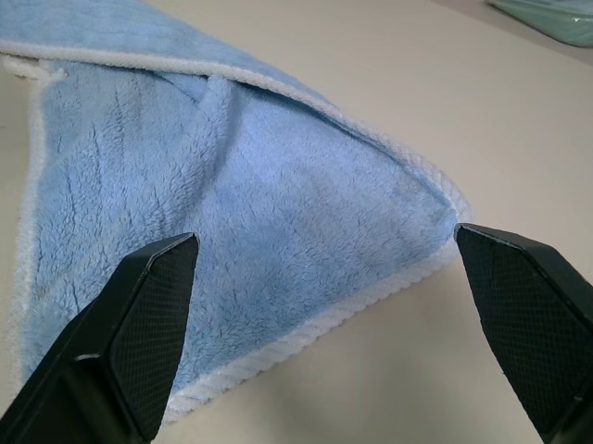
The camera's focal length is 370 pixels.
Kindly provide the distance between pixel (353, 368) and pixel (81, 89). Answer in cm. Round it. -> Approximately 23cm
nearer the camera? pixel (271, 110) or pixel (353, 368) -> Pixel (353, 368)
Looking at this photo, is pixel (57, 53) or pixel (52, 242) farther from where the picture was taken? -> Pixel (57, 53)
Q: distance between pixel (543, 388) and pixel (52, 242) in cm? Round it. -> Approximately 18cm
